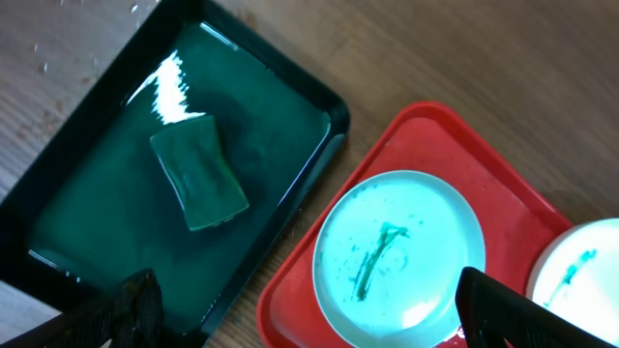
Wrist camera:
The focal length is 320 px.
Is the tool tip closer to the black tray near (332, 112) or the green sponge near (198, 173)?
the green sponge
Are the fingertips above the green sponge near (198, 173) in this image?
no
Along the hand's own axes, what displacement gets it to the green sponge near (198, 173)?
95 mm left, then 44 mm down, then 170 mm forward
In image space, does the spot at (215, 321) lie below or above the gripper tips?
below
